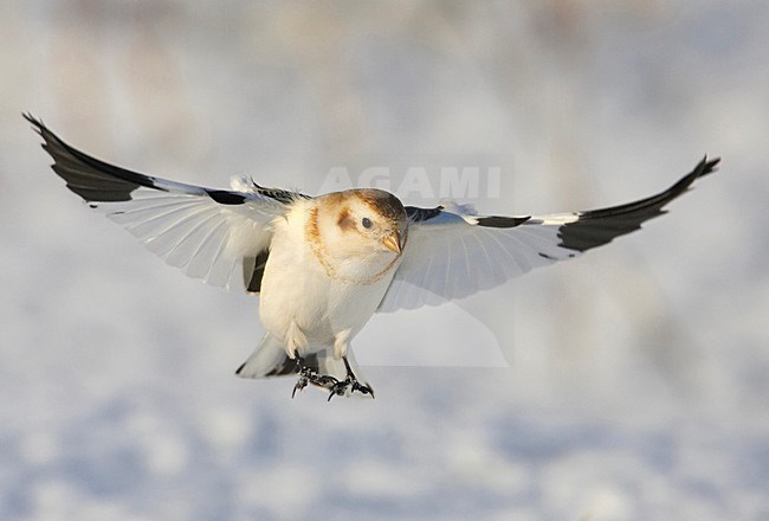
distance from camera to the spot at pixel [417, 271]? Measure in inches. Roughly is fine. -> 25 in
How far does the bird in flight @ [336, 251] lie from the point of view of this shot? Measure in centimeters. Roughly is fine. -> 56 cm
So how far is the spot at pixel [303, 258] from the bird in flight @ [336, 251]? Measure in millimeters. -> 17 mm
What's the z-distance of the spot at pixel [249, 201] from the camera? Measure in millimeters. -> 558 mm
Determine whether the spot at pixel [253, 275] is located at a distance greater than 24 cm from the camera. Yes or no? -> yes
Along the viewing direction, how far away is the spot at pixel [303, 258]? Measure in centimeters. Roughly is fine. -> 57 cm
